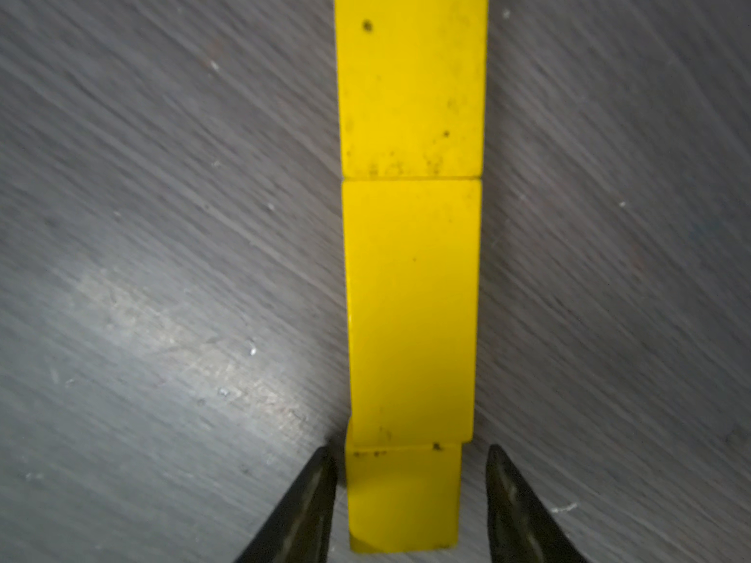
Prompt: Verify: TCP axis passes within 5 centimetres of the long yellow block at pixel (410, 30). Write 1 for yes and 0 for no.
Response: 0

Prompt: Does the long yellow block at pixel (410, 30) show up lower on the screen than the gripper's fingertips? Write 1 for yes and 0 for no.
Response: 0.

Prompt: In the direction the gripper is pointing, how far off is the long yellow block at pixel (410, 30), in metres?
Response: About 0.014 metres.

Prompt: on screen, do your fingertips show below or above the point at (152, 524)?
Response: Above.

